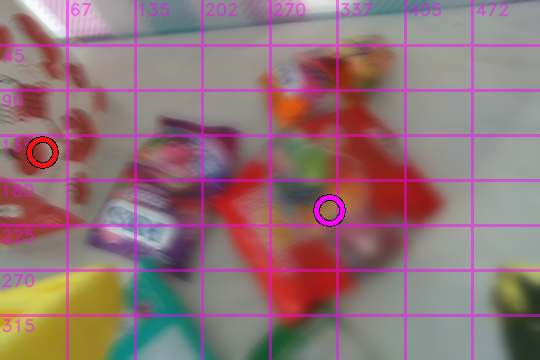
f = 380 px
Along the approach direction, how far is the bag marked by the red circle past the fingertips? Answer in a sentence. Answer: The bag marked by the red circle lies ahead of the gripper tips, along the gripper axis, by 270 mm.
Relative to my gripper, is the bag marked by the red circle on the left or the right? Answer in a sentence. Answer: The bag marked by the red circle is positioned to the gripper's left.
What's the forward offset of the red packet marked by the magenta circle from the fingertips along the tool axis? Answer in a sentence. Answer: The red packet marked by the magenta circle lies ahead of the gripper tips, along the gripper axis, by 187 mm.
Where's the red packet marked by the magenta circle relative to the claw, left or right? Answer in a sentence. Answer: To center on the red packet marked by the magenta circle, the arm must translate right.
